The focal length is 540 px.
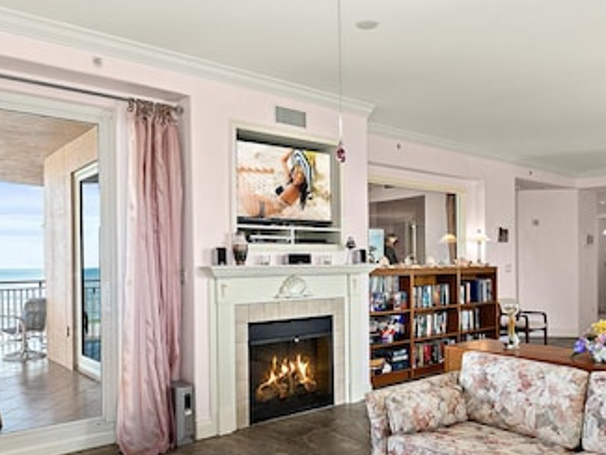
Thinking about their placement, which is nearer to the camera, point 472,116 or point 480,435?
point 480,435

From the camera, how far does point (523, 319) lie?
8.41 metres

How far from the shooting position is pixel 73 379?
4020 millimetres

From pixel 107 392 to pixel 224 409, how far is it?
0.92 m

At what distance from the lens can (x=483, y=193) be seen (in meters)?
7.81

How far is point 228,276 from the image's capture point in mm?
4324

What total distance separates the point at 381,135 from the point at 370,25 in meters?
2.79

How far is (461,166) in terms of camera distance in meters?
7.52

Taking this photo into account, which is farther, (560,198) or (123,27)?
(560,198)

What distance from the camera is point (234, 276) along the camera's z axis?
4.36 m

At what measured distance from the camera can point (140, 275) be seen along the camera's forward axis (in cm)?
394

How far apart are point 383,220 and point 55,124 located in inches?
208

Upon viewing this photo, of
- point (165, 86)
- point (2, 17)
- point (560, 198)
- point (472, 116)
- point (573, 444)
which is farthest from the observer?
point (560, 198)

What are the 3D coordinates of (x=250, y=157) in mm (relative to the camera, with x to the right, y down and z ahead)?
(-451, -581, 4665)

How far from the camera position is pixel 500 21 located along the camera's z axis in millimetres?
3707

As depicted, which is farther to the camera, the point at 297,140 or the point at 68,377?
the point at 297,140

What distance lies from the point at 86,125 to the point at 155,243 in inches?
41.9

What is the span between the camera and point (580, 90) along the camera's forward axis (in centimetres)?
522

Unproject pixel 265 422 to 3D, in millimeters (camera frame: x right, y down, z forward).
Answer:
(-321, 1664, 4481)

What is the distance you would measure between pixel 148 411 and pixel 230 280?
46.1 inches

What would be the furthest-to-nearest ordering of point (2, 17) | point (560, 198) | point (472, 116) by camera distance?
1. point (560, 198)
2. point (472, 116)
3. point (2, 17)

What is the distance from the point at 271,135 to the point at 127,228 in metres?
1.53

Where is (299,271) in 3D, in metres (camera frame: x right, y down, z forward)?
(-0.04, 0.40, 4.74)
